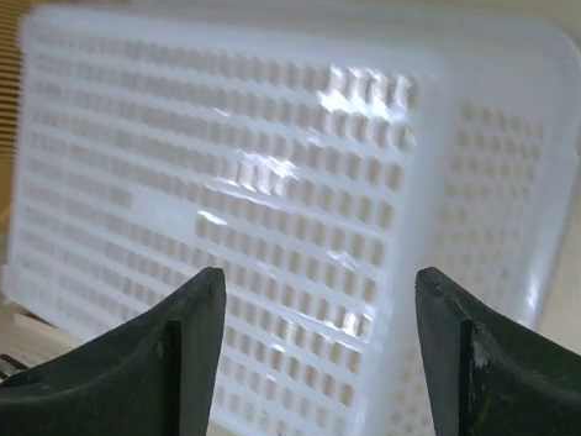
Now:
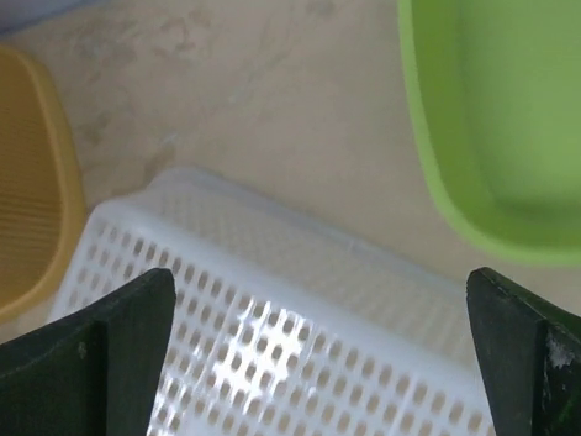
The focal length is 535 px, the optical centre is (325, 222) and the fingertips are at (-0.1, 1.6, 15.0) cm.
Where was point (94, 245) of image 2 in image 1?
[41, 53]
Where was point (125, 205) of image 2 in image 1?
[62, 8]
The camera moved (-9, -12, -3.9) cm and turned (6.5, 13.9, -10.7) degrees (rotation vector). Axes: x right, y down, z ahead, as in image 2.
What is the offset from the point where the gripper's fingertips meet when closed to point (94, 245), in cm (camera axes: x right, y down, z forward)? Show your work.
Match in image 1: (41, 53)
Lens distortion: small
Corrected for the turn = (41, 53) rotated by (-6.5, -13.9, 10.7) degrees = (-99, 26)
Parallax in y = 26 - 245 = -219 px
Pixels from centre = 26 - 222 = -196 px
Depth = (focal length * move down - pixels from centre * move ahead) / parallax = (535 * (-12) - (-196) * (-3.9)) / (-219) = (-6420 - 764.4) / (-219) = -7184.4 / (-219) = 32.8 cm
Right of the camera = (x - centre x) * depth / focal length = (94 - 325) * 32.8 / 535 = -14.2 cm
Down from the camera = (y - centre y) * depth / focal length = (245 - 222) * 32.8 / 535 = 1.4 cm
Offset = (right, down, depth) - fingertips = (-14.2, 1.4, 32.8) - (-0.1, 1.6, 15.0) = (-14.1, -0.2, 17.8) cm
Between the fingers? no
